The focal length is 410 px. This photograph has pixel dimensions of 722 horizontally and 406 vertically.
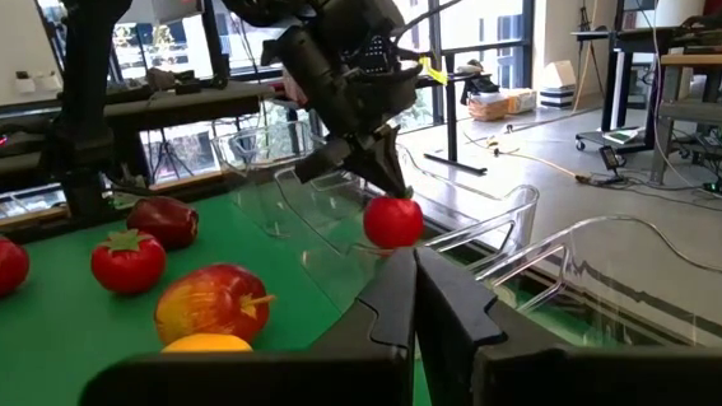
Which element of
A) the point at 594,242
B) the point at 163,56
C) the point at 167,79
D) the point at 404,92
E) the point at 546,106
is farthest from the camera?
the point at 546,106

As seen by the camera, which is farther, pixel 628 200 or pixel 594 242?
pixel 628 200

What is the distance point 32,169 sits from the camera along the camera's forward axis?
907mm

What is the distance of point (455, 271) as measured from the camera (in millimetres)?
87

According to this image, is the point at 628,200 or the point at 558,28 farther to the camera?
the point at 558,28

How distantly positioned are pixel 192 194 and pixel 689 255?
2216mm

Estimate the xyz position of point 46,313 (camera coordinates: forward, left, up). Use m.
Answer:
(0.443, 0.326, -0.115)

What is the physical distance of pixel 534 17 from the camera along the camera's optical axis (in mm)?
5155

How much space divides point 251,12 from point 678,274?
2.104 m

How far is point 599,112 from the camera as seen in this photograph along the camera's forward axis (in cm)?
494.4

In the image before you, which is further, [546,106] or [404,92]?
[546,106]

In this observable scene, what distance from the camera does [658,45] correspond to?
268.4 centimetres

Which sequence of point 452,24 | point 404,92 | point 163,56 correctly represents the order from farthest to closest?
point 452,24 > point 163,56 > point 404,92

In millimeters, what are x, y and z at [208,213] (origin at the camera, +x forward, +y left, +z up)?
(681, 246, -16)

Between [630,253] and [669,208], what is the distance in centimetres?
71.1

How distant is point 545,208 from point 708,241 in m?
0.840

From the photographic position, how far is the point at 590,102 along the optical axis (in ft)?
17.938

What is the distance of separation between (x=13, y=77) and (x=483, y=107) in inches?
174.09

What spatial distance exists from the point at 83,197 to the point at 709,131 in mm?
3801

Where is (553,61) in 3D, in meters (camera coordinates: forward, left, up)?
(5.433, -2.601, 1.911)

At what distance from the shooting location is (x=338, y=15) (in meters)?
0.393

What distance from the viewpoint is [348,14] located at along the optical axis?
38.9 cm

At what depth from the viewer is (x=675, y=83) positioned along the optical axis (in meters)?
2.652
